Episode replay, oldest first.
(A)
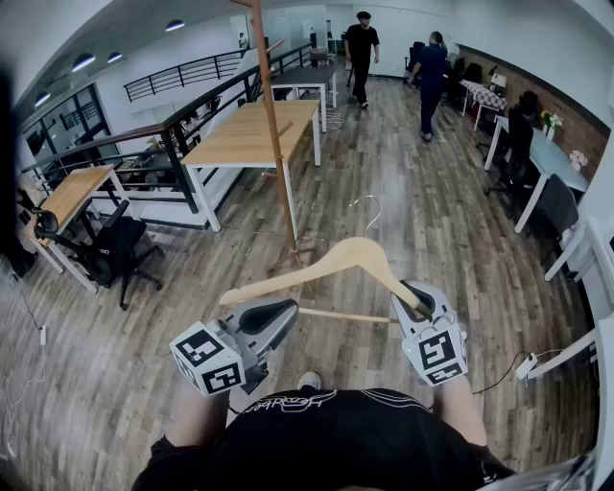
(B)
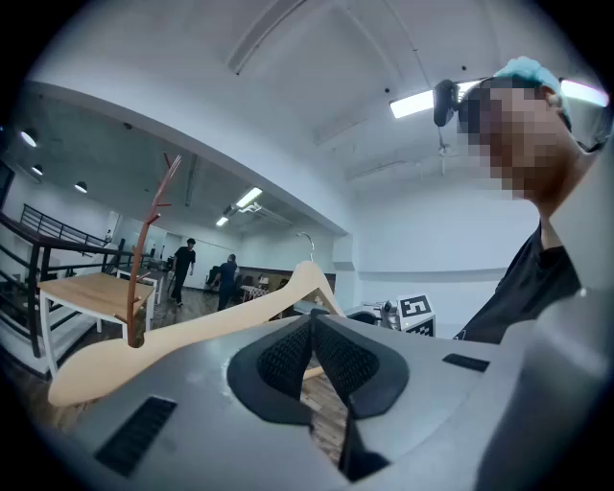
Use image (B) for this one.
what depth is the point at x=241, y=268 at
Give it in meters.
5.53
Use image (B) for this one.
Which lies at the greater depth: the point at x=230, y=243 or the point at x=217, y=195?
point at x=230, y=243
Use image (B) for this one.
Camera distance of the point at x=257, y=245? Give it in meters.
5.15
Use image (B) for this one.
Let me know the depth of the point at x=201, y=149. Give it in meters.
0.98
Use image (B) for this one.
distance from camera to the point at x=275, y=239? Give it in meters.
4.50
